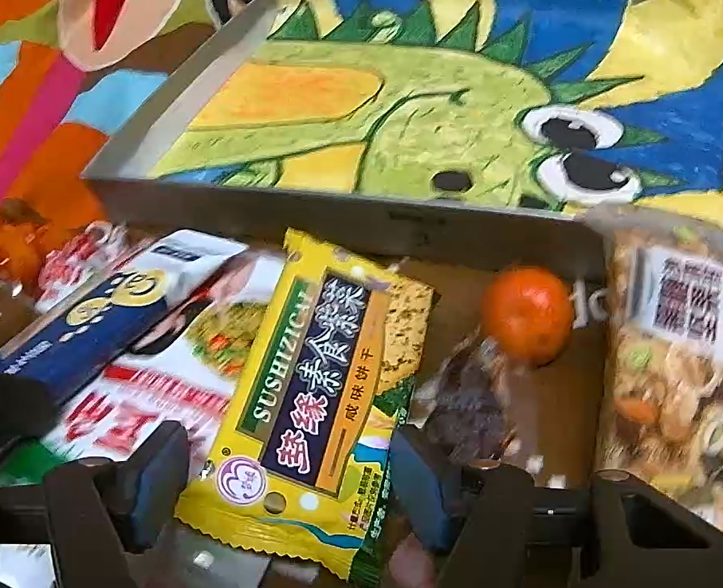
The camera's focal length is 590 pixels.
Question: the surface at (666, 6) further than 10 cm from cam
[A] Yes
[B] No
Answer: A

Question: Using depth, how far is the surface at (666, 6) from the surface at (499, 447)?
[A] 33.4 cm
[B] 4.8 cm
[C] 9.2 cm
[D] 17.5 cm
Answer: A

Question: camera to the surface at (499, 447) distance pls
[A] 3.8 cm
[B] 16.2 cm
[C] 7.9 cm
[D] 1.9 cm
Answer: B

Question: How far back from the lens is the surface at (280, 512)?
[A] 14.4 cm
[B] 6.7 cm
Answer: A

